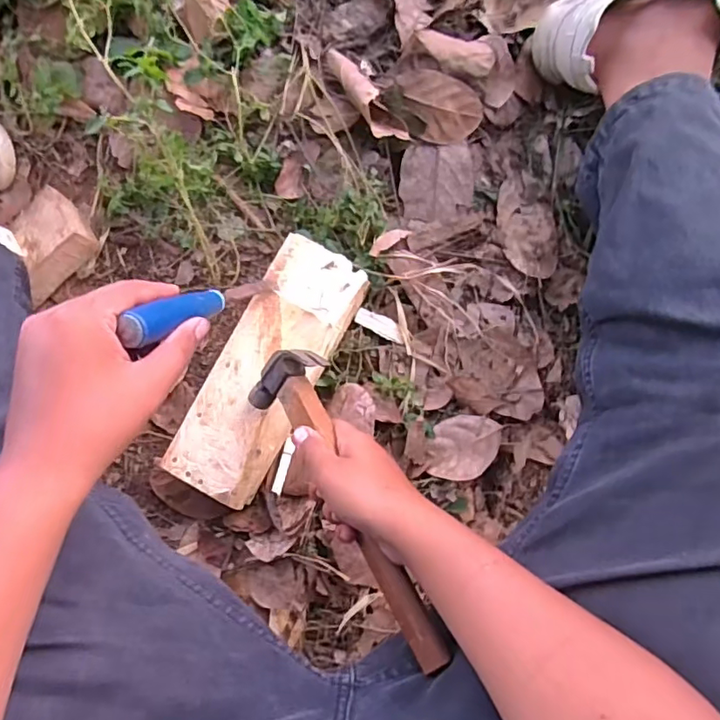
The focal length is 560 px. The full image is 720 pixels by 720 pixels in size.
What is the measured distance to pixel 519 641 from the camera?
31.2 centimetres

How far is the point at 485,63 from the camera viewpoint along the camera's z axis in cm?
57.6

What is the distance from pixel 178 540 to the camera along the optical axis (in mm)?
615

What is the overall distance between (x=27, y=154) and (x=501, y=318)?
557 mm

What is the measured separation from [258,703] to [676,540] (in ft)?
0.95

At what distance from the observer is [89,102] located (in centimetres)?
61.4

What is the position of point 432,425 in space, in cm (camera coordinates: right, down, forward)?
(7.8, 7.1, 60.0)

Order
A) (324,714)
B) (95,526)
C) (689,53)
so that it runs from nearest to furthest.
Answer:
(324,714), (95,526), (689,53)

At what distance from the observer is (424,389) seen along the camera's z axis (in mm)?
602

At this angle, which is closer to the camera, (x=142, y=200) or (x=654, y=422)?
(x=654, y=422)

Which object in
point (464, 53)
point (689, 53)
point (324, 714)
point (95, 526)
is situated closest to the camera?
point (324, 714)

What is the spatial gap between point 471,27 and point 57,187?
1.623ft

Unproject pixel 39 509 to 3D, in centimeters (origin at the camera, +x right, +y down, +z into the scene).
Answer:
(-16.6, 7.7, 29.0)

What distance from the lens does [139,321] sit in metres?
0.34

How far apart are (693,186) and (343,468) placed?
1.127ft

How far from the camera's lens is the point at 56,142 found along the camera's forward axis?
62.3cm

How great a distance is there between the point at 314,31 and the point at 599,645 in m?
0.61

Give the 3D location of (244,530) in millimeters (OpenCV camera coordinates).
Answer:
(-121, 178, 586)

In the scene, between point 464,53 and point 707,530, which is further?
point 464,53

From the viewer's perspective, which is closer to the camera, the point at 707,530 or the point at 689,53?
the point at 707,530

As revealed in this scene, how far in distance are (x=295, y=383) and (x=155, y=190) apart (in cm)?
29.0

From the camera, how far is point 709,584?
0.32m

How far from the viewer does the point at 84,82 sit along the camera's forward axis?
61.0 cm
